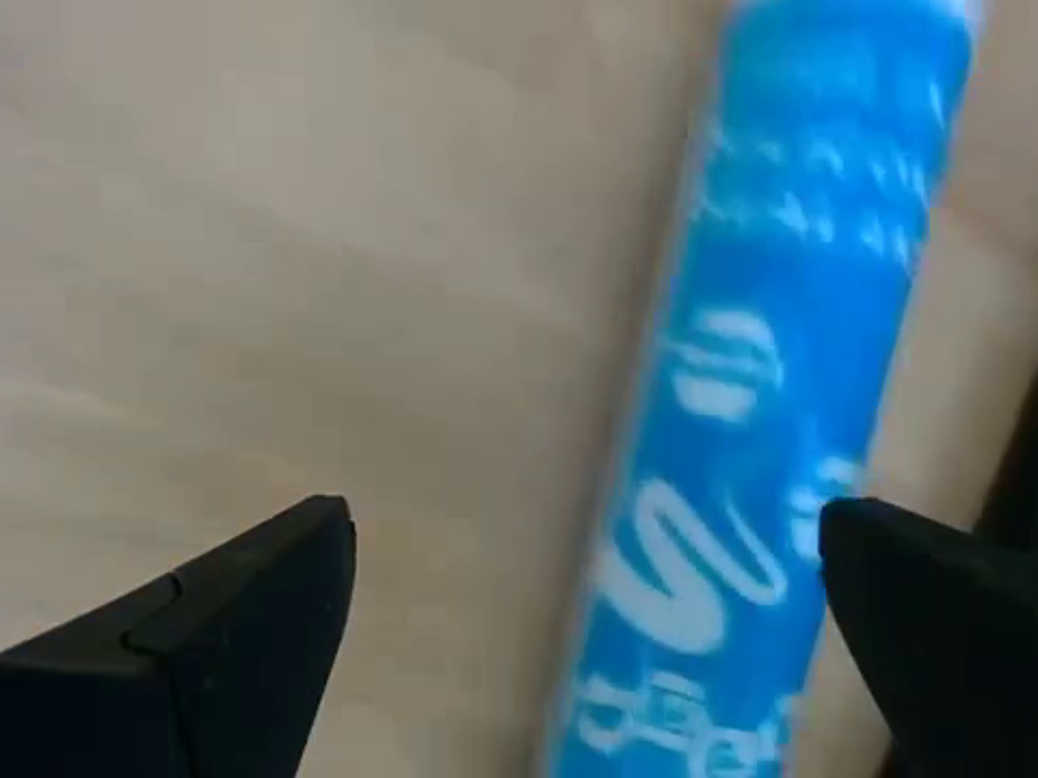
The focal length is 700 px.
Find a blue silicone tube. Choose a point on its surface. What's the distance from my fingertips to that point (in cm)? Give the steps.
Where the fingertips would meet: at (586, 514), depth ≈ 10.9 cm
Blue silicone tube: at (814, 173), depth ≈ 14.2 cm
Forward = object depth - fingertip depth = 14.2 - 10.9 = 3.3 cm
Right of the fingertips ≈ 5.0 cm
Down from the fingertips ≈ -6.4 cm
Distance = √(forward² + right² + down²) = √(3.3² + 5.0² + (-6.4)²) = 8.8 cm
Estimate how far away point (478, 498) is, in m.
0.167
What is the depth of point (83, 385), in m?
0.144
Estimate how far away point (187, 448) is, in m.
0.150
